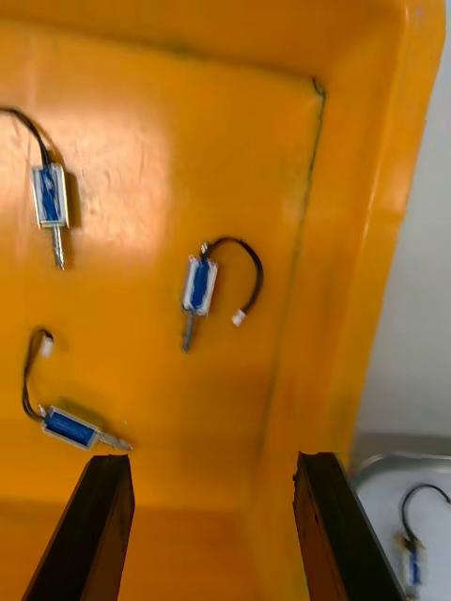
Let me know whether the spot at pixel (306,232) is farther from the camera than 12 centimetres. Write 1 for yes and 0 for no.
1

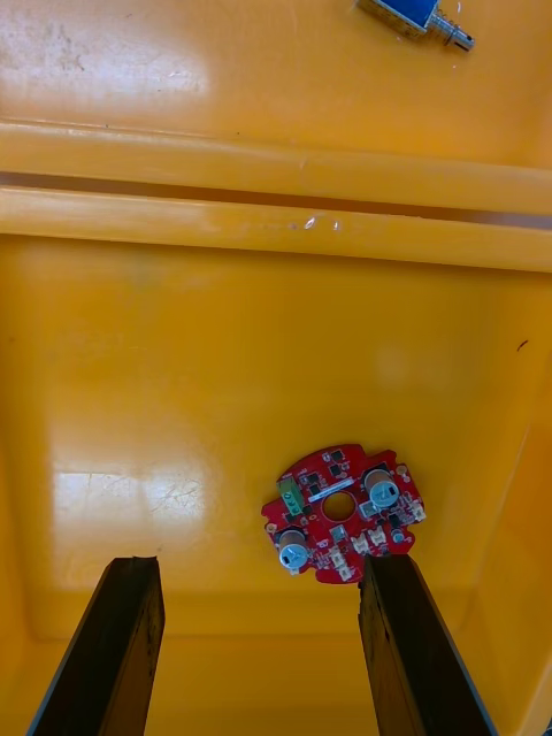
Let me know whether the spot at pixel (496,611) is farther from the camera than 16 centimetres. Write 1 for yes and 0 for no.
1

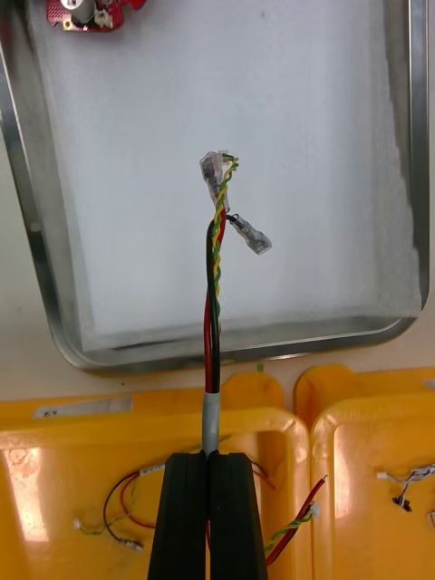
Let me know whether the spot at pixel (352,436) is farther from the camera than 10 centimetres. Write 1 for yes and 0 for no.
1

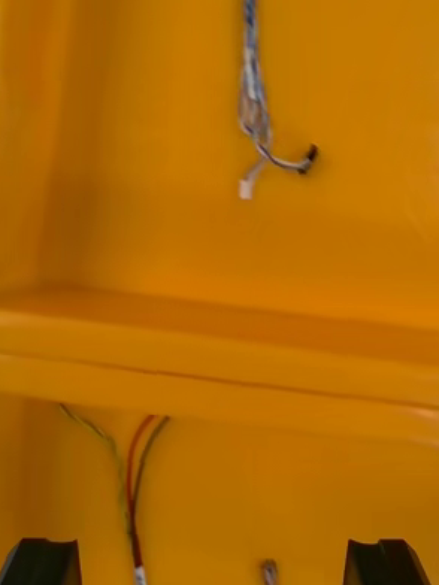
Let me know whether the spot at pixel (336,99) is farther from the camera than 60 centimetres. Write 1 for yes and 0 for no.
0

